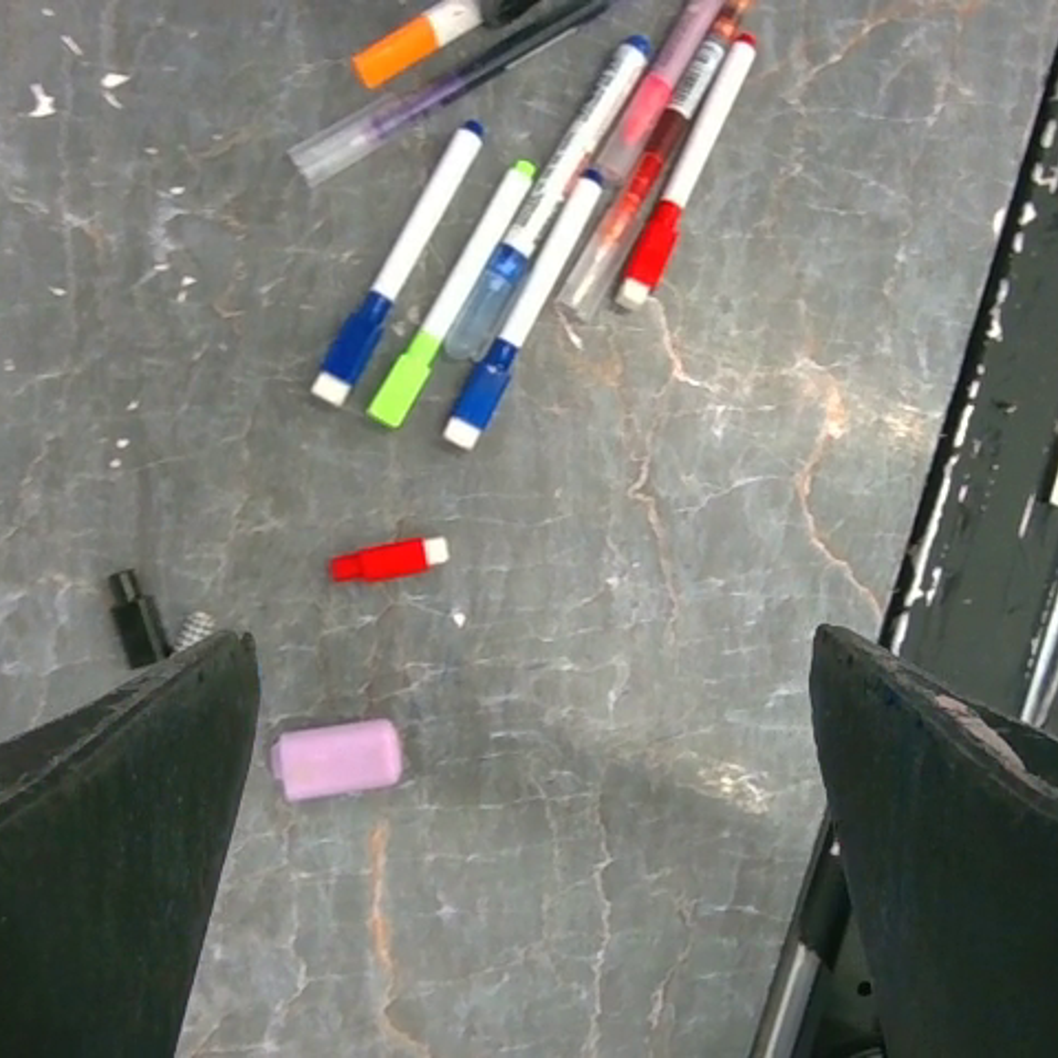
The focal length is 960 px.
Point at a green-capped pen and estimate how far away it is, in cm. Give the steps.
Position in the image: (393, 402)
Opposite edges: (381, 422), (533, 164)
Size in pixels = sqrt((533 - 381)**2 + (422 - 164)**2) = 299 px
Actual size ~ 10.7 cm
Distance from the camera = focal length * actual size / size in pixels = 960 * 10.7 / 299 = 34.4 cm
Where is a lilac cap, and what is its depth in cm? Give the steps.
Position in the image: (329, 761)
Opposite edges: (272, 770), (401, 750)
Size in pixels = sqrt((401 - 272)**2 + (770 - 750)**2) = 131 px
Actual size ~ 4.4 cm
Distance from the camera = focal length * actual size / size in pixels = 960 * 4.4 / 131 = 32.2 cm
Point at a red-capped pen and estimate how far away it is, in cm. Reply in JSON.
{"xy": [666, 221], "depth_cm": 34.5}
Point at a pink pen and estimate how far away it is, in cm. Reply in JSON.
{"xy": [646, 104], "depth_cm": 34.4}
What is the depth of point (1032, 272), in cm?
37.9
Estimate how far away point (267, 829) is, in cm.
33.9
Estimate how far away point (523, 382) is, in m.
0.35
